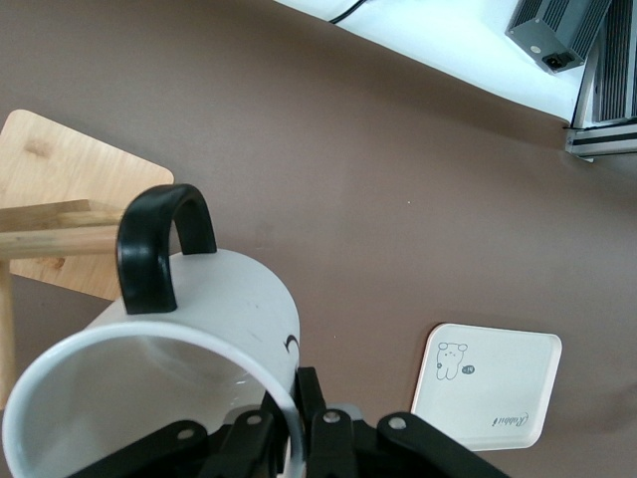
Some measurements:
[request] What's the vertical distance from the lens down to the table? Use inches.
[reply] The camera is at 18.9in.
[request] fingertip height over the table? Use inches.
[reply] The tips are 13.1in up.
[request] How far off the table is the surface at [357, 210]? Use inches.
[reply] It's 0.0in up.
